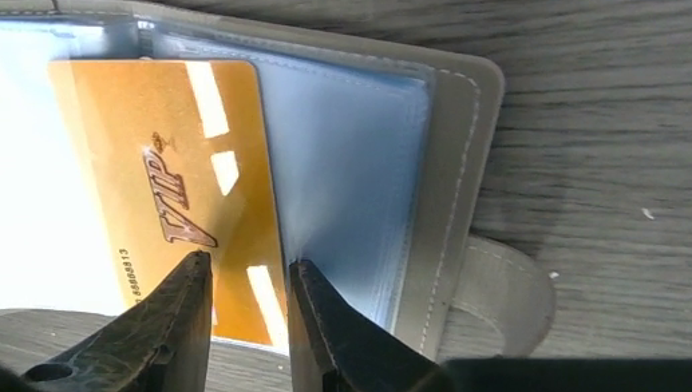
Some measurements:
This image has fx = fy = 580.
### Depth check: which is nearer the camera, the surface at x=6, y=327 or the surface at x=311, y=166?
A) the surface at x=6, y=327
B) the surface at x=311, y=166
B

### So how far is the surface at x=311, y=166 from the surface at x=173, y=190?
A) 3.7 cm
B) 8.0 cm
A

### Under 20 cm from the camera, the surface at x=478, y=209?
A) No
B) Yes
B

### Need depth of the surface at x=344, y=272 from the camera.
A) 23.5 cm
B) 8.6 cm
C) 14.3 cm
C

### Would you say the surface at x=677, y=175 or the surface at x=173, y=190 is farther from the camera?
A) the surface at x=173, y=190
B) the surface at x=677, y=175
A

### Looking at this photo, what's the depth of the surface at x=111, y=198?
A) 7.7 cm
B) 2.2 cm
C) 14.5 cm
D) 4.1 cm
C

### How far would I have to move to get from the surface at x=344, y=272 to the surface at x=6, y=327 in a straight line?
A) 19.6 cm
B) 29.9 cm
A

